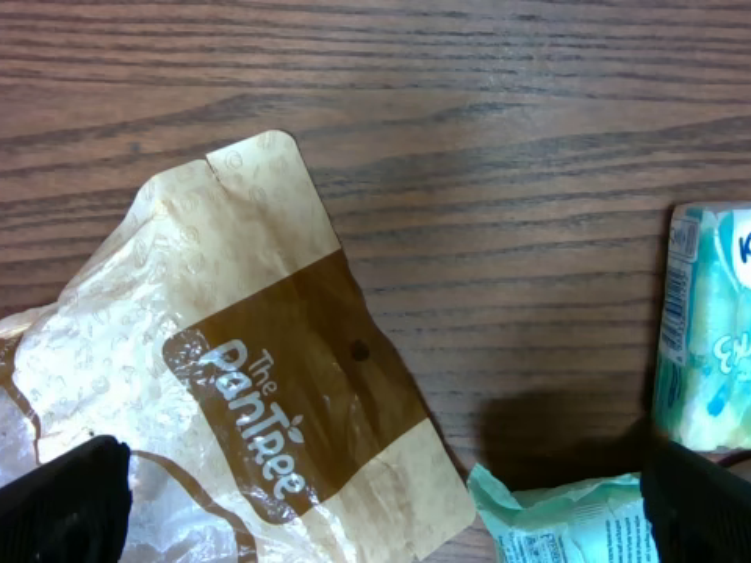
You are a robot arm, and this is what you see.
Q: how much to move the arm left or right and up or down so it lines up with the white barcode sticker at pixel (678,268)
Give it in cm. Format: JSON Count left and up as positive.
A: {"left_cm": -8.6, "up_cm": 0.9}
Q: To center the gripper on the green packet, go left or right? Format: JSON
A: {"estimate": "right"}
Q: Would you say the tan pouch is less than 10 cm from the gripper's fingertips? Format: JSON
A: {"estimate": true}
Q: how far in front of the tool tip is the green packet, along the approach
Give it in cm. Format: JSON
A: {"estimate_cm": 3.9}
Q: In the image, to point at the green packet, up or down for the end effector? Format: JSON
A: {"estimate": "down"}
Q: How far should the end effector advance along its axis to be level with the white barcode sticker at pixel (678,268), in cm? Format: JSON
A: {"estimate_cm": 7.2}
